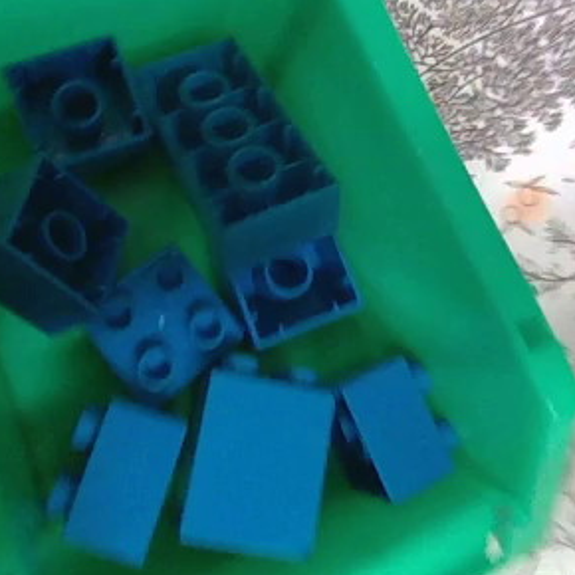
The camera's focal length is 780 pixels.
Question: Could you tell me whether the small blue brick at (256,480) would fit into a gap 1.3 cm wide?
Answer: no

